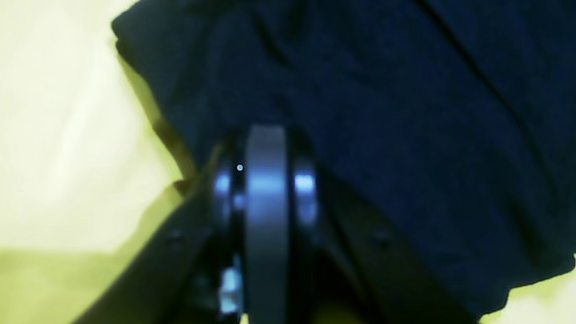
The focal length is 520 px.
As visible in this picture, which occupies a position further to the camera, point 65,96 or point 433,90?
point 433,90

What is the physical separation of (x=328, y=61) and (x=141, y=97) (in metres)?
0.06

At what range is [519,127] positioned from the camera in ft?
0.74

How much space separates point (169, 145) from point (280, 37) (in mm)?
47

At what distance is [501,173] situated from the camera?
0.22 meters

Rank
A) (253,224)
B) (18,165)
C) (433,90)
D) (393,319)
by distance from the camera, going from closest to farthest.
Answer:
(393,319) < (253,224) < (18,165) < (433,90)

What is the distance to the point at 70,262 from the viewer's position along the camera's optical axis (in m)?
0.15

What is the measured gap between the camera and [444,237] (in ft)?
0.68

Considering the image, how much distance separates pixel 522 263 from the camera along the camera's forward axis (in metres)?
0.23

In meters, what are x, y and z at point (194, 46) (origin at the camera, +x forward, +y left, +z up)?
(0.155, 0.028, 0.034)

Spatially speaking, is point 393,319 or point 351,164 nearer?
point 393,319

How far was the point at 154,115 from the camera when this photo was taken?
15.6 centimetres

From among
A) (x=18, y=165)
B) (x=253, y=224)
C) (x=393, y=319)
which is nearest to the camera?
(x=393, y=319)

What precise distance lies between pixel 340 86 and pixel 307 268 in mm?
90

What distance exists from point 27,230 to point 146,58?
5.9cm

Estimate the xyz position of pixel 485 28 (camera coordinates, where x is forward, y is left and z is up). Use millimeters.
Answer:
(215, -79, 53)

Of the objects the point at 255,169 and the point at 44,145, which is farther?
the point at 44,145

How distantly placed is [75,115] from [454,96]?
14.0 centimetres

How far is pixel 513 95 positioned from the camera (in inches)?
8.73

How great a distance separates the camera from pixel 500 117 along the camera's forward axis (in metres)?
0.22

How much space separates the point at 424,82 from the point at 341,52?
0.04 m

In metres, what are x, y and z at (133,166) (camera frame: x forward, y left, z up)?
(0.154, 0.046, -0.002)

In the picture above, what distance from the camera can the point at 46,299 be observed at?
14.4cm
